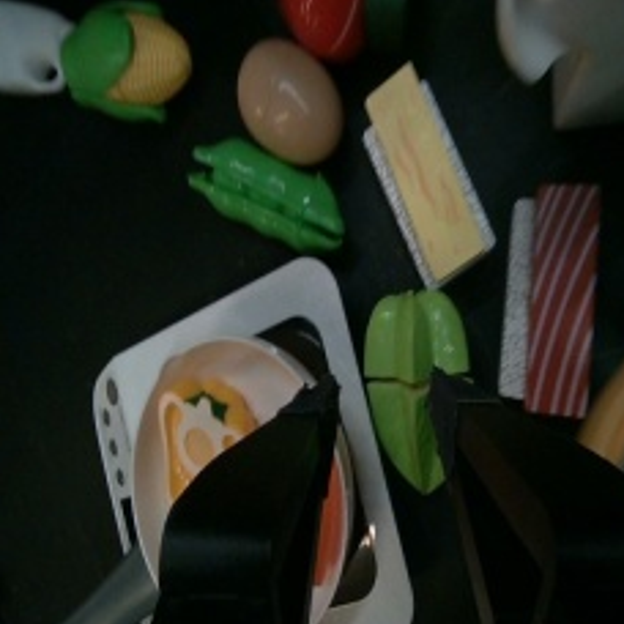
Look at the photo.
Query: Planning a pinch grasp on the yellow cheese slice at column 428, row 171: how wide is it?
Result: 3.7 centimeters
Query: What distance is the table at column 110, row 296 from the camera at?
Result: 28.5 centimeters
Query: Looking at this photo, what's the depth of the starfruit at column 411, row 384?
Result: 20.1 centimeters
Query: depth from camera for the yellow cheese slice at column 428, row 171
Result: 20.5 centimeters
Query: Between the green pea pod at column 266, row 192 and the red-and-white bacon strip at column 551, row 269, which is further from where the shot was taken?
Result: the green pea pod
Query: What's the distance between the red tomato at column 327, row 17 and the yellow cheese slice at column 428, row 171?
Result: 7.9 centimeters
